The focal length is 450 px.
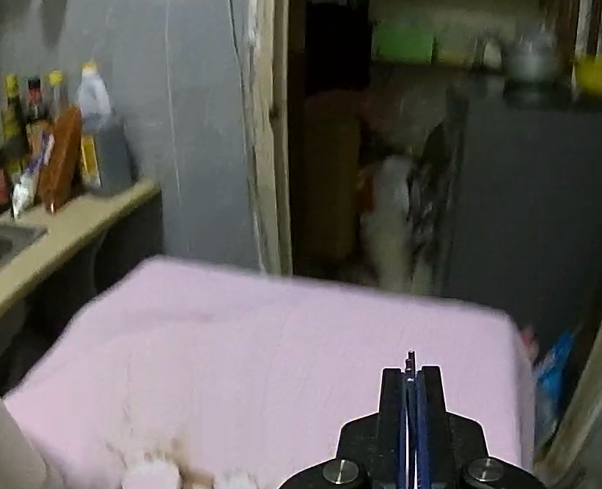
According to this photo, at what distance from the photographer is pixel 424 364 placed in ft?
1.32

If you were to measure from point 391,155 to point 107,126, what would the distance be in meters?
1.31

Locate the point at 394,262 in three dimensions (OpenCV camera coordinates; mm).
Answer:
(375, 71, 1796)

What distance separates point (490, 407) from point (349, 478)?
0.33 metres

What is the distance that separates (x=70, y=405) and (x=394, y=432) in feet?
1.27

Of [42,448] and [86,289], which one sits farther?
[86,289]

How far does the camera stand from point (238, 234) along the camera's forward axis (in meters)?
0.88

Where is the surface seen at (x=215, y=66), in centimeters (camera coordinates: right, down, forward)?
(-15.9, -30.6, 73.7)

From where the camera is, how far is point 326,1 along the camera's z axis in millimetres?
1719

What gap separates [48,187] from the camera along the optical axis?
0.77 m

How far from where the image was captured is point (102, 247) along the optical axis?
1.00 meters

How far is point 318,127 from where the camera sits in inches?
61.74

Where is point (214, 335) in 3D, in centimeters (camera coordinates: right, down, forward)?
(-8.9, 8.9, 44.4)

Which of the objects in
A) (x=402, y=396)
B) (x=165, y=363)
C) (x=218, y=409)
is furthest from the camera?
(x=165, y=363)

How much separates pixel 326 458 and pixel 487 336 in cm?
21.8

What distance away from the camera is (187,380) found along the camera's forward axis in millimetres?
393

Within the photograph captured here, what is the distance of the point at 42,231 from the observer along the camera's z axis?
699 millimetres

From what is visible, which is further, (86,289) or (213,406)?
(86,289)

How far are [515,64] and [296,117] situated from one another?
76.6cm

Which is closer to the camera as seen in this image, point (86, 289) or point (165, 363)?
point (165, 363)

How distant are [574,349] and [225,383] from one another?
92.3cm

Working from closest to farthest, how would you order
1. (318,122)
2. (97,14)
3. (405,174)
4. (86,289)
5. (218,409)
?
1. (218,409)
2. (97,14)
3. (86,289)
4. (318,122)
5. (405,174)

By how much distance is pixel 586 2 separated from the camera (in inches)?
52.70
